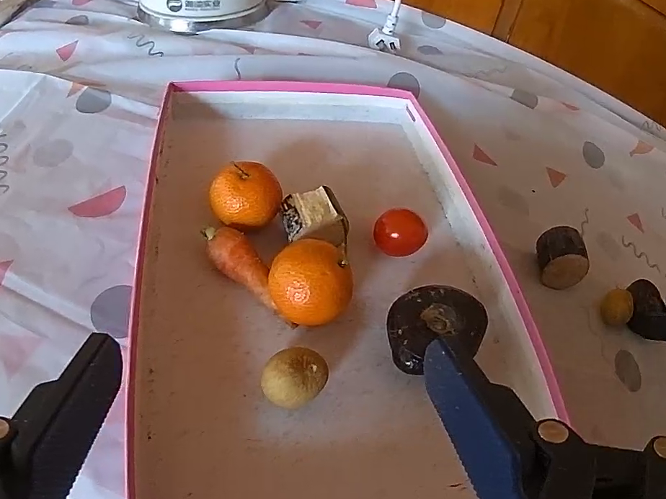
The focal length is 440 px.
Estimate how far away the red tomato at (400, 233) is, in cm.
24.6
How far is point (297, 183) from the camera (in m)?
0.284
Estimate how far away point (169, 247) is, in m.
0.239
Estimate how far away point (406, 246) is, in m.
0.237
